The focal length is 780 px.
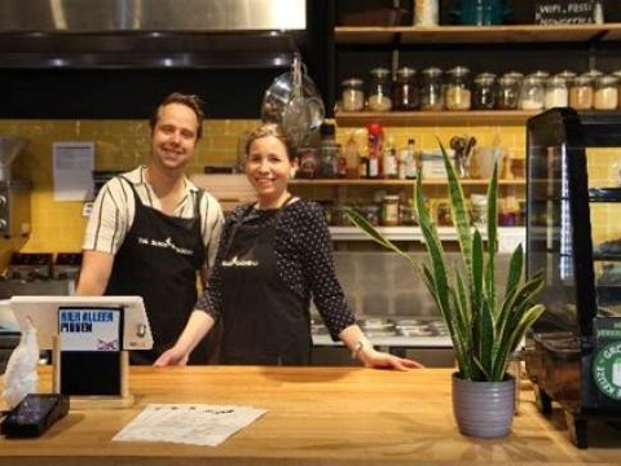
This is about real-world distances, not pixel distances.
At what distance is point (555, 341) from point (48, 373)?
4.37 ft

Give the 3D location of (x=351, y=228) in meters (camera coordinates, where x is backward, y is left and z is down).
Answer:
(-4.44, -0.23, -0.03)

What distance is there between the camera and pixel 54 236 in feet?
15.3

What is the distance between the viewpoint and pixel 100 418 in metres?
1.73

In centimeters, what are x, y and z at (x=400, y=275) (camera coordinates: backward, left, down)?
(-463, -53, 25)

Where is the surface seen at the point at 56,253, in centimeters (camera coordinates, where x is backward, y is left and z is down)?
(-464, 151, 12)

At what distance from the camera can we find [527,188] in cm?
209

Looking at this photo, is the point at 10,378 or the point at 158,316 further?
the point at 158,316

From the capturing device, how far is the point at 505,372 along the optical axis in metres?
1.61

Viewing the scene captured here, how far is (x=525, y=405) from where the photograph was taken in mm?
1855

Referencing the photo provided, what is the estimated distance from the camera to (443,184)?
4529 millimetres

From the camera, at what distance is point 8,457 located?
1469mm

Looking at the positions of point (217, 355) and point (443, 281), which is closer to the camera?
point (443, 281)

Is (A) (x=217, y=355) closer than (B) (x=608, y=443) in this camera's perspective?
No

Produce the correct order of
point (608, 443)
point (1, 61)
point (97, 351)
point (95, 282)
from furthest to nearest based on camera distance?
point (1, 61), point (95, 282), point (97, 351), point (608, 443)

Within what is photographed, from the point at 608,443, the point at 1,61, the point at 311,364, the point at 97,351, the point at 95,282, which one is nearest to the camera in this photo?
the point at 608,443

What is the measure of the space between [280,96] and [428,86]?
928 millimetres

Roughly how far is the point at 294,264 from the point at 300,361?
14.2 inches

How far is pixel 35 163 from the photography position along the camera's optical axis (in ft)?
15.2

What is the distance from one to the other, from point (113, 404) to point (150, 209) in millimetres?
1182

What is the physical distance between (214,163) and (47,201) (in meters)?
1.02

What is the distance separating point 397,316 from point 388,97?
1272 millimetres

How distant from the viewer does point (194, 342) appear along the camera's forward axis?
2.55 metres
